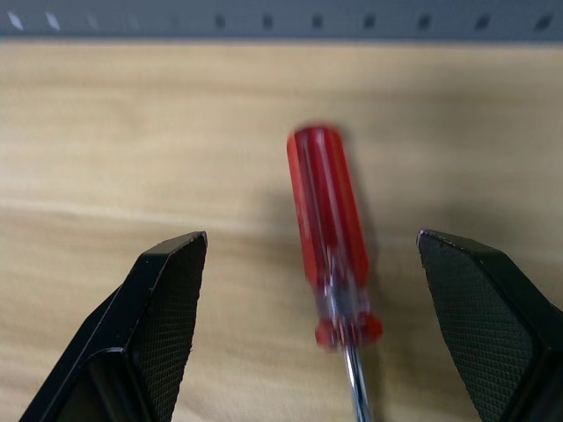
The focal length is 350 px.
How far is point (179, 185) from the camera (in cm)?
16.4
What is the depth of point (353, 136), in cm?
16.0
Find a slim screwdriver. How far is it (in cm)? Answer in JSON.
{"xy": [327, 228], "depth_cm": 12.5}
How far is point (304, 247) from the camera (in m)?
0.129
